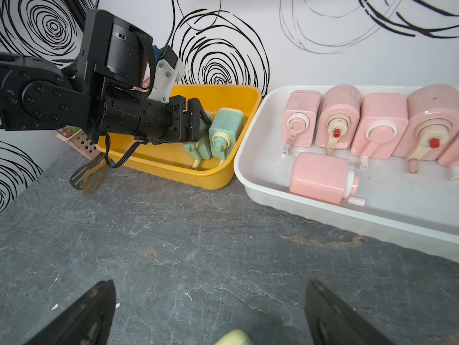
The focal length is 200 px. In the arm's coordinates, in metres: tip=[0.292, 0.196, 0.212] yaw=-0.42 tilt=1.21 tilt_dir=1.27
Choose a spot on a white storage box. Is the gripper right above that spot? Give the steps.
White storage box: pixel (425, 212)
Going straight down, the gripper lands at: (255, 337)
Error right in the picture: about 0.246 m
Error up in the picture: about 0.123 m
Picture right, in the arm's axes = (cos(yaw), sin(yaw)) = (cos(-0.42), sin(-0.42)) = (0.913, -0.408)
Picture up, in the arm's axes = (-sin(yaw), cos(yaw)) = (0.408, 0.913)
Move = error right * picture right + error up * picture up = 0.246 * (0.913, -0.408) + 0.123 * (0.408, 0.913) = (0.275, 0.012) m
Goal = tip + move = (0.292, 0.196) + (0.275, 0.012) = (0.567, 0.208) m
Length of the move = sqrt(0.275^2 + 0.012^2) = 0.275 m
Lined up (within 0.02 m)? 0.275 >= 0.02, so no
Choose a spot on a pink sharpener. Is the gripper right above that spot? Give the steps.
Pink sharpener: pixel (383, 122)
Going straight down, the gripper lands at: (255, 337)
Error right in the picture: about 0.220 m
Error up in the picture: about 0.220 m
Picture right, in the arm's axes = (cos(yaw), sin(yaw)) = (cos(-0.42), sin(-0.42)) = (0.913, -0.408)
Picture up, in the arm's axes = (-sin(yaw), cos(yaw)) = (0.408, 0.913)
Move = error right * picture right + error up * picture up = 0.220 * (0.913, -0.408) + 0.220 * (0.408, 0.913) = (0.291, 0.111) m
Goal = tip + move = (0.292, 0.196) + (0.291, 0.111) = (0.583, 0.307) m
Length of the move = sqrt(0.291^2 + 0.111^2) = 0.311 m
Lined up (within 0.02 m)? 0.311 >= 0.02, so no
